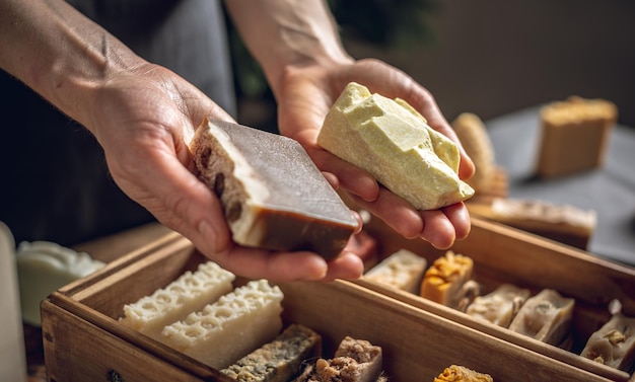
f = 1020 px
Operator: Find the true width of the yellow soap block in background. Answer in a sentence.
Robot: The yellow soap block in background is roughly 0.073 metres across.
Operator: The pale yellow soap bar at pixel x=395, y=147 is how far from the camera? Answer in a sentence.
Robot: The pale yellow soap bar at pixel x=395, y=147 is at a depth of 0.552 metres.
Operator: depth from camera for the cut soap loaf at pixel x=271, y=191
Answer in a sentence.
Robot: From where the picture was taken, the cut soap loaf at pixel x=271, y=191 is about 0.481 metres away.
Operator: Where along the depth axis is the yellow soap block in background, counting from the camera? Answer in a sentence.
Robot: Looking through the camera, the yellow soap block in background is about 0.936 metres away.
